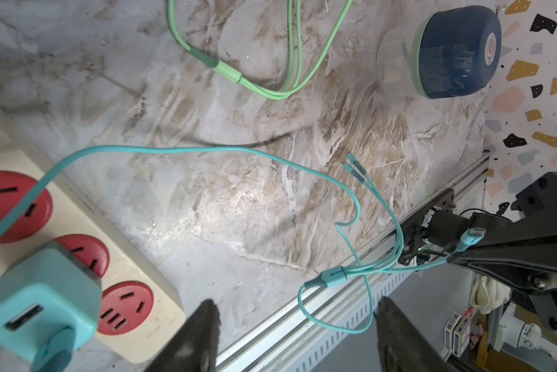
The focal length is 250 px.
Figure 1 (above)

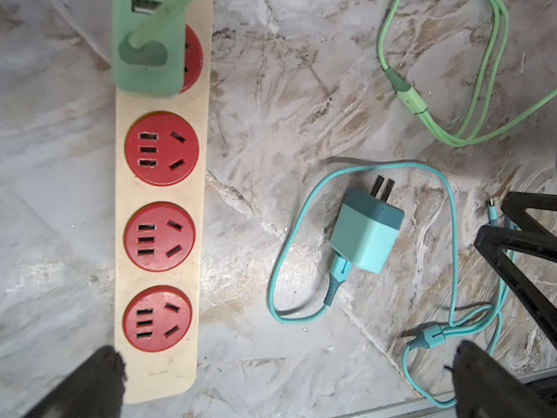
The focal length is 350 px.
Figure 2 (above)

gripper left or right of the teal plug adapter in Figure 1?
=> right
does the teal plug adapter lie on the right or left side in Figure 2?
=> right
